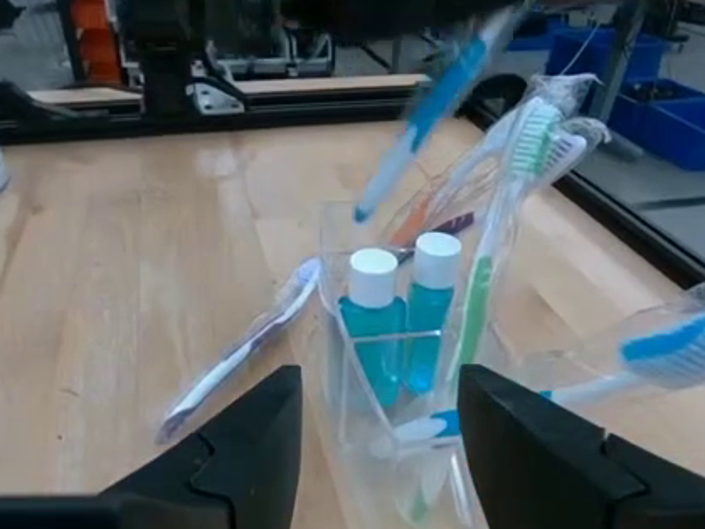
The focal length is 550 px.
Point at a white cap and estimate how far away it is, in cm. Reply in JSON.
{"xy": [371, 280], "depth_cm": 24.1}
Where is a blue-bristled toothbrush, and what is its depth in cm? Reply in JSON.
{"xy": [490, 37], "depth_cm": 23.2}
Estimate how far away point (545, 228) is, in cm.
47.5
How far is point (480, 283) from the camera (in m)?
0.23
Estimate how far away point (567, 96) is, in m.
0.23
